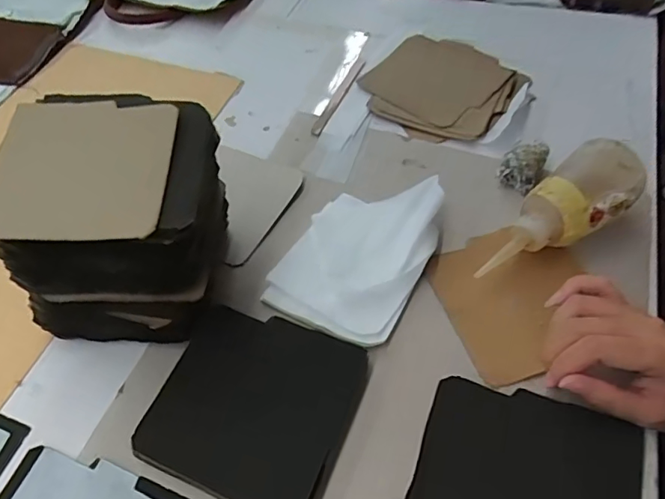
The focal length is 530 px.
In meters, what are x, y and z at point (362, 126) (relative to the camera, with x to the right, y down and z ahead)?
(0.032, -0.133, 0.585)

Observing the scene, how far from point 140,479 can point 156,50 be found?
532 mm

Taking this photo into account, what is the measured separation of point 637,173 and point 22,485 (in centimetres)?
54.3

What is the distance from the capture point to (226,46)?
65.7 cm

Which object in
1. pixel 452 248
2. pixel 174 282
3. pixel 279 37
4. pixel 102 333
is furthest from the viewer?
pixel 279 37

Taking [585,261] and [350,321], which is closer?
[350,321]

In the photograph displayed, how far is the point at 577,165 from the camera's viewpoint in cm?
47.8

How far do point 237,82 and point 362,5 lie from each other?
11.37 inches

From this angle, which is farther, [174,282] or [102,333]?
[102,333]

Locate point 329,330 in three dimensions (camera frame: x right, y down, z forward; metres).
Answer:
(-0.003, 0.065, 0.429)

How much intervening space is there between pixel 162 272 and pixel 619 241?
404mm

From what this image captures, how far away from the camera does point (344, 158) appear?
1.883 feet

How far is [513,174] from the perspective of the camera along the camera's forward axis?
1.723ft

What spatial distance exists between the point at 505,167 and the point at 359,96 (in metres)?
0.182

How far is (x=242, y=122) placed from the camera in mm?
589

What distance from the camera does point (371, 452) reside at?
389 mm

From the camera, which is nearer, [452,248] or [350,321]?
[350,321]

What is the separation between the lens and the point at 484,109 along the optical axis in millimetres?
603

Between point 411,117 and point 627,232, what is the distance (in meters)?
0.235

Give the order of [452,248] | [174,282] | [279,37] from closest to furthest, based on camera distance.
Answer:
[174,282]
[452,248]
[279,37]

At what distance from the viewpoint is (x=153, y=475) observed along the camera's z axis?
36.4cm

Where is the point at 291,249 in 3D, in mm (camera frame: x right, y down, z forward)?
(-37, 0, 476)

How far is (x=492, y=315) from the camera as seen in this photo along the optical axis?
44.5 cm
